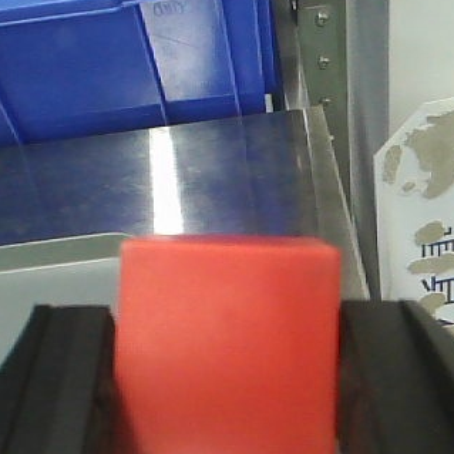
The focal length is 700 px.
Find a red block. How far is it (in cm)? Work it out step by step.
Position in the image: (228, 326)
Edge pixels: (116, 353), (336, 358)
Apparent size = √((336 − 116)² + (358 − 353)²) = 220 px
Actual size ≈ 3.4 cm
Distance from the camera = focal length × actual size ÷ apparent size = 700 × 3.4 ÷ 220 = 10.8 cm
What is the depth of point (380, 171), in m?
0.87
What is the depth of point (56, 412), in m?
0.09
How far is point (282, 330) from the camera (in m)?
0.11
